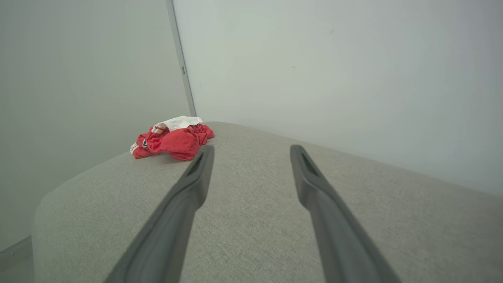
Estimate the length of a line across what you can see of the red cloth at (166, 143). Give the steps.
Actual size ≈ 15.5 cm
Edge pixels: (138, 145), (206, 141)
Size in pixels = √((206 - 138)² + (145 - 141)²) = 68 px
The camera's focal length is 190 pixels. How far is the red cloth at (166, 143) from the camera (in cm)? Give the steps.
Distance = focal length · actual size / size in pixels = 190 · 15.5 / 68 = 43.3 cm
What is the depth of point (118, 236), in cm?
26.5
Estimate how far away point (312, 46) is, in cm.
53.3
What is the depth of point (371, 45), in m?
0.444
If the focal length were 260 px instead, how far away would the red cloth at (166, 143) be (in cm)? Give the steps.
Distance = focal length · actual size / size in pixels = 260 · 15.5 / 68 = 59.3 cm
